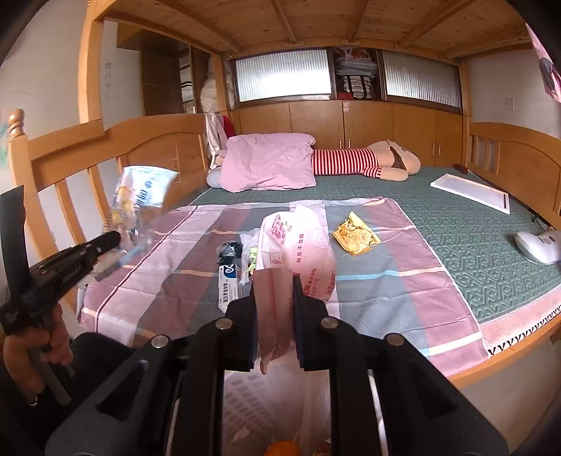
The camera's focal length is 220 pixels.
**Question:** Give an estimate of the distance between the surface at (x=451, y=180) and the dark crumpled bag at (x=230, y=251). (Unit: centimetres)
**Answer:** It's about 130.6 centimetres.

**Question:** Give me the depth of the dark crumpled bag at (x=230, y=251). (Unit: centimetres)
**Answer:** It's about 53.0 centimetres away.

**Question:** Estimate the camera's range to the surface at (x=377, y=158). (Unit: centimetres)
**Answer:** Looks like 110.4 centimetres.

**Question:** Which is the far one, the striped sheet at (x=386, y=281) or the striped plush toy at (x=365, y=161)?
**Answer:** My answer is the striped plush toy.

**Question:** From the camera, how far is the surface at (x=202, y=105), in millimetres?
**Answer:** 1492 millimetres from the camera.

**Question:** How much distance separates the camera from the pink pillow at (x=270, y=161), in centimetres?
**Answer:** I'd estimate 108.1 centimetres.

